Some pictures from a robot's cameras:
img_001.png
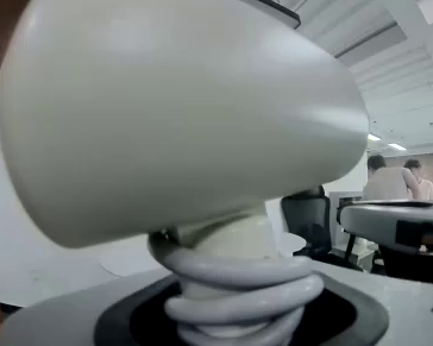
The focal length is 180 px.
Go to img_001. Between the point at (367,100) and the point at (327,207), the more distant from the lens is the point at (367,100).
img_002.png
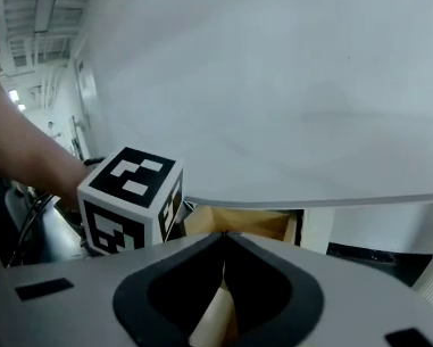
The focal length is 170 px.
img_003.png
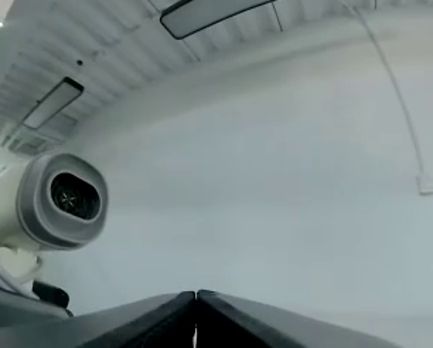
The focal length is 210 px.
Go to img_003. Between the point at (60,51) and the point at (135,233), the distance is 1.53 m.
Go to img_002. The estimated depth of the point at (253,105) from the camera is 0.71 m.
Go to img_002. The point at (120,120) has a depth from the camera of 1.46 m.
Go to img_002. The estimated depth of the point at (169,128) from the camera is 1.11 m.
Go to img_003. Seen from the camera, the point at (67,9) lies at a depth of 1.00 m.
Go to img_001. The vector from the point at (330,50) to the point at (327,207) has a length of 1.69 m.
